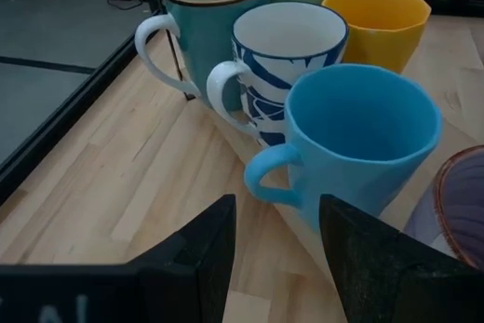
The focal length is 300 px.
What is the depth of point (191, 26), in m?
0.242
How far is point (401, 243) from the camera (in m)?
0.069
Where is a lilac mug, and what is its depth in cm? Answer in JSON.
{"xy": [481, 214], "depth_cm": 16.8}
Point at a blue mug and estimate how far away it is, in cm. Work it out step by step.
Location: (363, 118)
Endpoints: (304, 218), (390, 71)
Apparent size = sqrt((390 - 304)^2 + (218 - 71)^2) = 170 px
True size: about 11.5 cm
Distance from the camera = focal length * true size / apparent size = 300 * 11.5 / 170 = 20.3 cm
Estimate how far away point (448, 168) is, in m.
0.134
